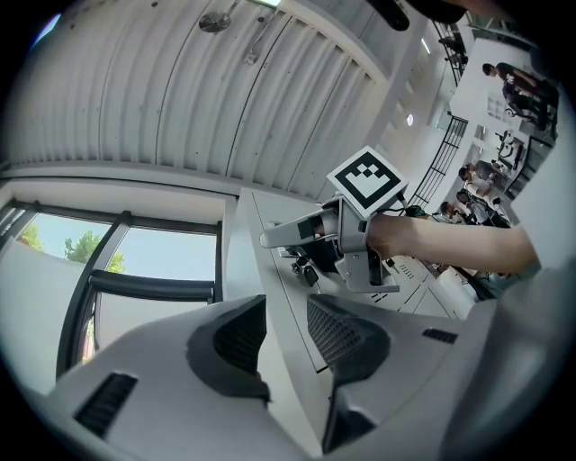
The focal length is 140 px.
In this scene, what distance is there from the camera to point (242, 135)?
1.077m

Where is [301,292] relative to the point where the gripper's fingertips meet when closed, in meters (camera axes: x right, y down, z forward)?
(0.009, 0.031, 0.066)

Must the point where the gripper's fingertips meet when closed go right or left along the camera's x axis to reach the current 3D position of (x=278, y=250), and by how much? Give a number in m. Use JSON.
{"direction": "left", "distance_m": 0.025}

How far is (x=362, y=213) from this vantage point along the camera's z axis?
0.118 m

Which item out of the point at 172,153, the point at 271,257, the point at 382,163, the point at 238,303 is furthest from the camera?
the point at 172,153

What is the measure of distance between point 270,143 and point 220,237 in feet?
3.355

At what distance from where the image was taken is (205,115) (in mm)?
847

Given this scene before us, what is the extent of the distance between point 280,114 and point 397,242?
1.458 m

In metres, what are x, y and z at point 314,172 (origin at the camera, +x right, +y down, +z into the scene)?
(0.318, -0.714, 1.582)

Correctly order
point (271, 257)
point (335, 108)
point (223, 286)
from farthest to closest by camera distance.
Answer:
point (335, 108) → point (223, 286) → point (271, 257)

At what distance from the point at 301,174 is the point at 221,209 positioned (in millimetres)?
986

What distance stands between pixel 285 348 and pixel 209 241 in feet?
4.134

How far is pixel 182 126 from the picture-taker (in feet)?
2.682

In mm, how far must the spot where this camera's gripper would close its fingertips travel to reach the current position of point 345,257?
68

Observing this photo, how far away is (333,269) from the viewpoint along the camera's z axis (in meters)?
0.214

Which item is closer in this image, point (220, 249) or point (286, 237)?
point (286, 237)

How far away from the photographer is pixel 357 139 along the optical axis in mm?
1288

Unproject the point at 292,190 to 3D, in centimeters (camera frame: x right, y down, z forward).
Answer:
(5.3, -50.0, 165.8)

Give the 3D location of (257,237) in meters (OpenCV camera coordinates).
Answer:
(-0.054, 0.012, 0.235)

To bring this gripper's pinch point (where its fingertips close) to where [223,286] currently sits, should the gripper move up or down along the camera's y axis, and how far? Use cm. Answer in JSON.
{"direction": "down", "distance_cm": 27.5}

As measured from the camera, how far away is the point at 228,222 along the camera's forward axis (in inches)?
36.19

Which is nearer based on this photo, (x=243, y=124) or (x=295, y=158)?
(x=243, y=124)

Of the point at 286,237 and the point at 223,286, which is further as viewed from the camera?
the point at 223,286

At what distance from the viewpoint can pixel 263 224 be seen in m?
0.272

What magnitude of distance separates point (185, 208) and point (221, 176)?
47.2 cm

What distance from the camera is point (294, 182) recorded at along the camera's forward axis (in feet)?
5.222

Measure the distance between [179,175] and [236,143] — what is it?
1.913ft
